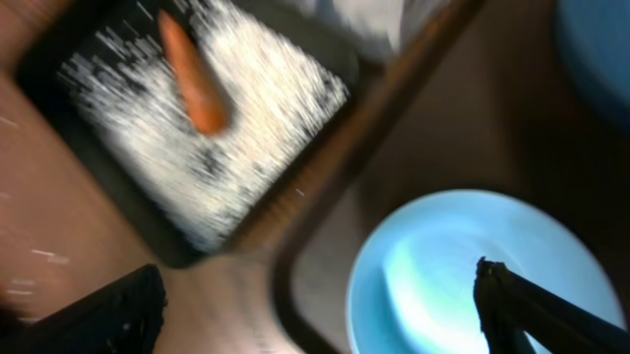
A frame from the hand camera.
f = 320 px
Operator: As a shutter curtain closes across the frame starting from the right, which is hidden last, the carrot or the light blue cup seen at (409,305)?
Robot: The carrot
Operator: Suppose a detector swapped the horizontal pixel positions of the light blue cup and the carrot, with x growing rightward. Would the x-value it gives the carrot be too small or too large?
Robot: Too large
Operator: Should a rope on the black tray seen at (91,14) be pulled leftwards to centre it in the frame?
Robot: No
